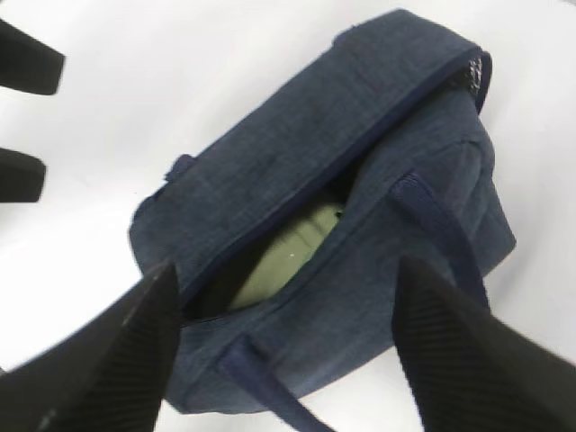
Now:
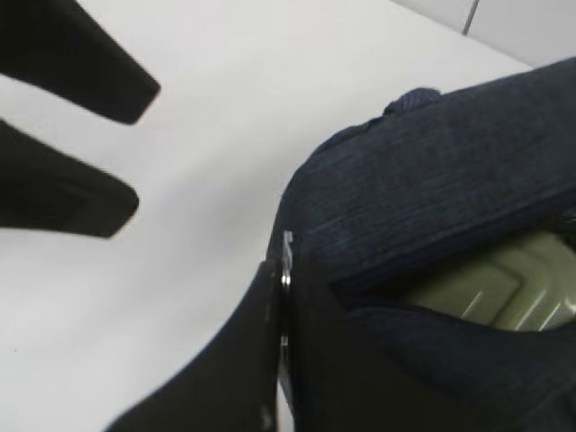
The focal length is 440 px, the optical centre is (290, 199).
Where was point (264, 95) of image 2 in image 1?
[196, 65]
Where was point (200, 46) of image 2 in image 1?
[137, 21]
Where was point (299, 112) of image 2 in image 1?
[227, 77]
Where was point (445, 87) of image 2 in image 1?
[362, 19]
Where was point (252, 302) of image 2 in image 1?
on the gripper
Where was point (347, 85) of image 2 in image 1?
[270, 38]
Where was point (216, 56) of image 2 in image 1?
[152, 30]
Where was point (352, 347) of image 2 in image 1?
on the gripper
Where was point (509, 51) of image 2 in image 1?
out of view
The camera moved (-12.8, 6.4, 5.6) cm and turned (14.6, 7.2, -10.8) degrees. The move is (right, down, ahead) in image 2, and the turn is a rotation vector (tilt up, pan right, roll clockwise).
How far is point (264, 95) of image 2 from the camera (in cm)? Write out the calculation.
Match in image 1: (196, 65)
Lens distortion: small
Corrected for the turn = (196, 65) rotated by (-14.6, -7.2, 10.8) degrees = (159, 158)
Disparity in x = 159 - 264 = -105 px
Pixels from centre = 159 - 290 = -131 px
Depth = (focal length * move right - pixels from centre * move ahead) / disparity = (440 * (-12.8) - (-131) * 5.6) / (-105) = (-5632 - (-733.6)) / (-105) = -4898.4 / (-105) = 46.7 cm
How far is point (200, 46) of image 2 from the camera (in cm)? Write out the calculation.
Match in image 1: (137, 21)
Lens distortion: small
Corrected for the turn = (137, 21) rotated by (-14.6, -7.2, 10.8) degrees = (112, 107)
Disparity in x = 112 - 200 = -88 px
Pixels from centre = 112 - 290 = -178 px
Depth = (focal length * move right - pixels from centre * move ahead) / disparity = (440 * (-12.8) - (-178) * 5.6) / (-88) = (-5632 - (-996.8)) / (-88) = -4635.2 / (-88) = 52.7 cm
